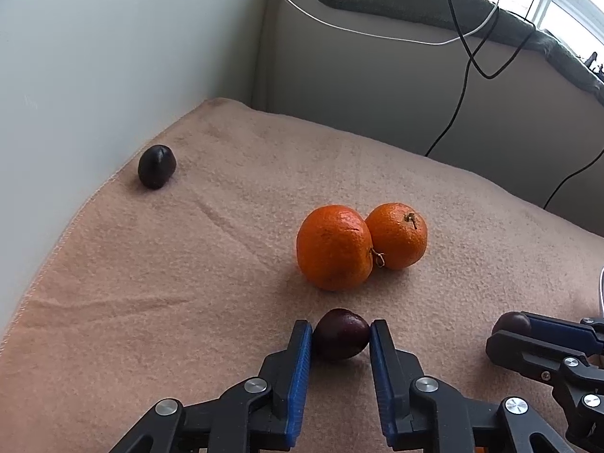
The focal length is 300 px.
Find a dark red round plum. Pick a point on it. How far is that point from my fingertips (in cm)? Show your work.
Where the fingertips would meet: pixel (340, 330), depth ≈ 13.1 cm
Dark red round plum: pixel (341, 333), depth ≈ 11.3 cm
Forward = object depth − fingertip depth = 11.3 − 13.1 = -1.8 cm
Right of the fingertips ≈ 0.0 cm
Down from the fingertips ≈ -0.3 cm
Straight-line distance = √(forward² + right² + down²) = √((-1.8)² + 0.0² + (-0.3)²) = 1.8 cm
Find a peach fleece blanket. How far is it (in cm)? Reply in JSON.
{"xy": [163, 269], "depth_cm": 12.7}
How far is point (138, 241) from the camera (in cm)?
13.1
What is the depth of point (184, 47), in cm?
16.7
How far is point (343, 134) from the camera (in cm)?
25.3
